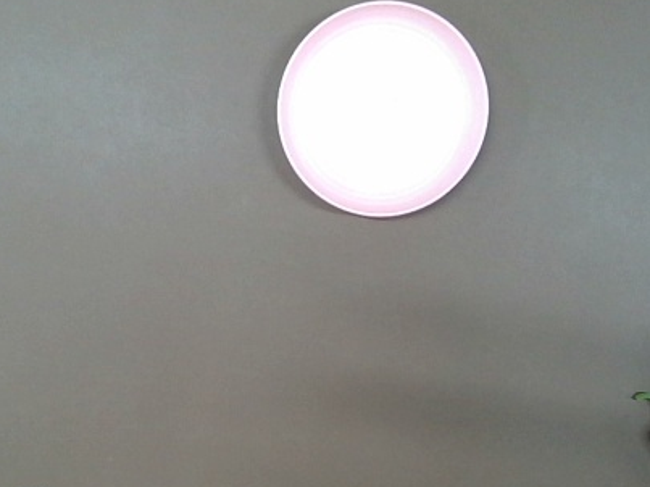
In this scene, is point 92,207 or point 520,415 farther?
point 520,415

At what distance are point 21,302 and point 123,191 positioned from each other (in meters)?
0.159

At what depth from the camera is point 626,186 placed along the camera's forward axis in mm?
650

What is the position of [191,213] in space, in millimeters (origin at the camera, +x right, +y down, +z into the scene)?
(-135, -29, 626)

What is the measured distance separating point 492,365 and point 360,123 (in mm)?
282

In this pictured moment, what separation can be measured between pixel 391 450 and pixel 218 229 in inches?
11.59

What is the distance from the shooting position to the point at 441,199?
0.639m

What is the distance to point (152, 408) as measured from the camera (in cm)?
63.7

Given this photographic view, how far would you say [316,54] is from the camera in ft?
1.990

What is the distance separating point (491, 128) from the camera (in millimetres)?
637

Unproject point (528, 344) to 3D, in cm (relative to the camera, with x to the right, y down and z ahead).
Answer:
(20.8, 10.5, 65.5)

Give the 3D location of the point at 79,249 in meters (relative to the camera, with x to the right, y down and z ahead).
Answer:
(-0.251, 0.006, 0.622)

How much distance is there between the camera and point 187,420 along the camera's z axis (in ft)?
2.099

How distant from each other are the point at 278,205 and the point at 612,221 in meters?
0.335

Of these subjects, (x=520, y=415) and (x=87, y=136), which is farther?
(x=520, y=415)

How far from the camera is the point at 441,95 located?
62.1 centimetres

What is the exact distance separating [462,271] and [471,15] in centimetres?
24.7

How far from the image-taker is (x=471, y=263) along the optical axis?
646mm

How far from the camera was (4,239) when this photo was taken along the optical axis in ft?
2.021

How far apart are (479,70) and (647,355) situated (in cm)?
34.1
